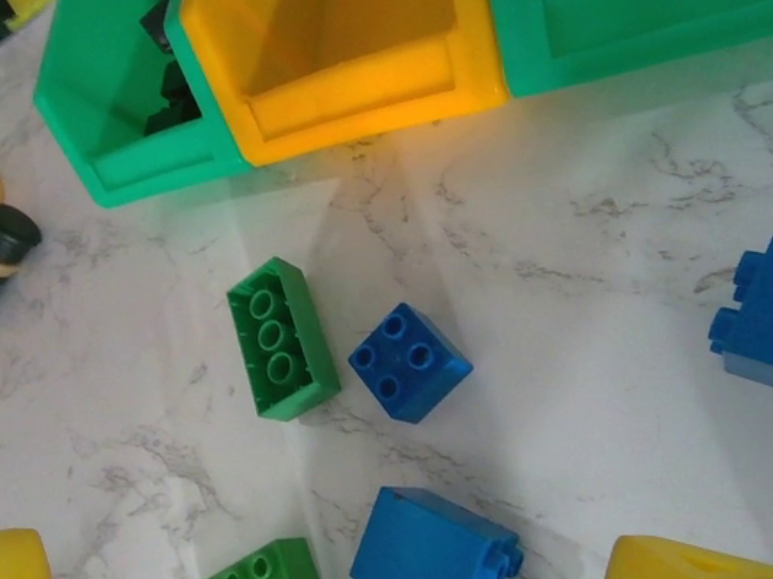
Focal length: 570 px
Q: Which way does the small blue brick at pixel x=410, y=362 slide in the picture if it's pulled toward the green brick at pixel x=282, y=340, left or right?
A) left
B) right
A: A
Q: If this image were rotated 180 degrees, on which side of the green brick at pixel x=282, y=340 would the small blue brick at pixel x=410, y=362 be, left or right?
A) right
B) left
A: B
